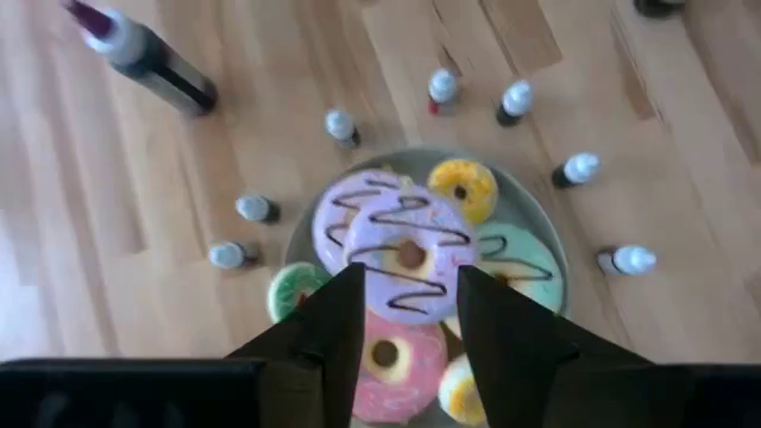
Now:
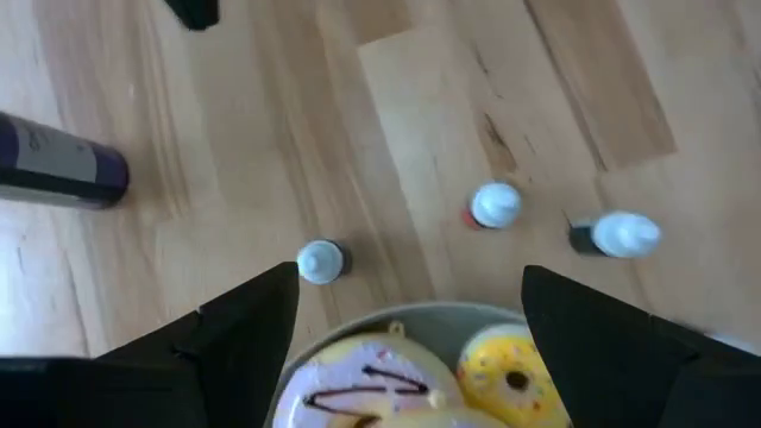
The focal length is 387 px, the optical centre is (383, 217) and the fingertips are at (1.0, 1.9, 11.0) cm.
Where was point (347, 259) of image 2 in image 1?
[357, 133]
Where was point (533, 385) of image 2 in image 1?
[468, 191]
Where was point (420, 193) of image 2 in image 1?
[402, 98]
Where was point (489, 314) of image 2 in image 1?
[442, 153]
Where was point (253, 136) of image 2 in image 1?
[295, 67]
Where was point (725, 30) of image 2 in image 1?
out of view
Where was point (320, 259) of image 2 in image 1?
[338, 122]
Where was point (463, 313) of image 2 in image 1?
[428, 156]
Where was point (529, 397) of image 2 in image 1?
[466, 200]
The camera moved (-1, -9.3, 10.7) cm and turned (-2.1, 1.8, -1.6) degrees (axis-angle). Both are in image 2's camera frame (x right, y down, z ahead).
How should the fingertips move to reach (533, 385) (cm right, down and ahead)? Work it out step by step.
Same point in image 1: (468, 191)
Lens distortion: small
Corrected for the turn = (468, 191) rotated by (2.1, -1.8, 1.6) degrees = (456, 179)
Parallax in y = 179 - 385 = -206 px
Pixels from centre = 179 - 217 = -38 px
Depth = (focal length * move down - pixels from centre * move ahead) / parallax = (387 * (-9.3) - (-38) * 10.7) / (-206) = (-3599.1 - (-406.6)) / (-206) = -3192.5 / (-206) = 15.5 cm
Right of the camera = (x - centre x) * depth / focal length = (533 - 383) * 15.5 / 387 = 6.0 cm
Down from the camera = (y - centre y) * depth / focal length = (385 - 217) * 15.5 / 387 = 6.7 cm
Offset = (right, down, depth) - fingertips = (6.0, 6.7, 15.5) - (1.0, 1.9, 11.0) = (5.0, 4.8, 4.5) cm
Would the fingertips close on that exact spot? no
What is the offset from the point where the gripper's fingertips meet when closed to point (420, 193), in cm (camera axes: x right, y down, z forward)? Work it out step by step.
Same point in image 1: (402, 98)
Lens distortion: small
Corrected for the turn = (402, 98) rotated by (2.1, -1.8, 1.6) degrees = (394, 83)
Parallax in y = 83 - 193 = -110 px
Pixels from centre = 83 - 217 = -134 px
Depth = (focal length * move down - pixels from centre * move ahead) / parallax = (387 * (-9.3) - (-134) * 10.7) / (-110) = (-3599.1 - (-1433.8)) / (-110) = -2165.3 / (-110) = 19.7 cm
Right of the camera = (x - centre x) * depth / focal length = (420 - 383) * 19.7 / 387 = 1.9 cm
Down from the camera = (y - centre y) * depth / focal length = (193 - 217) * 19.7 / 387 = -1.2 cm
Offset = (right, down, depth) - fingertips = (1.9, -1.2, 19.7) - (1.0, 1.9, 11.0) = (0.9, -3.1, 8.7) cm
Would the fingertips close on that exact spot? no
